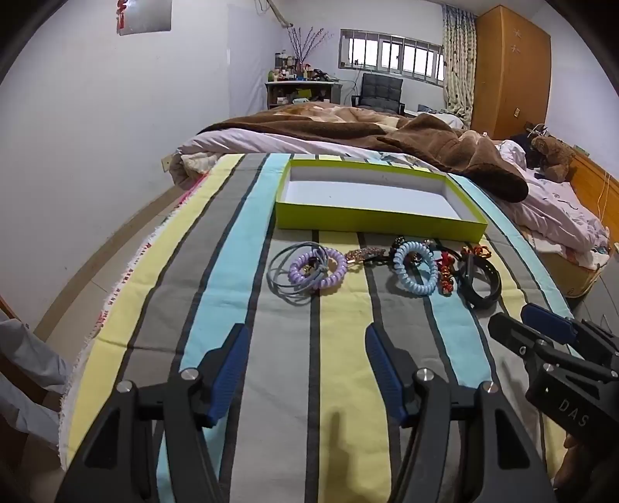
Estimate how far the spot at <312, 205> lies from the dark chair at <381, 90> in the physical scene. Give it in cm.

258 cm

Less than 130 cm from the camera: is that where the dark chair at <381, 90> is?

Nope

Tell me how far into the scene the spot at <346, 71> sits, measured from the camera. Give it in cm.

198 cm

Give the depth of the cluttered shelf at <302, 87> relative to the camera. Give it in cm.

207 cm

How far apart, point to point, are the spot at <346, 71> and the spot at <374, 171> (cm)?

261 cm

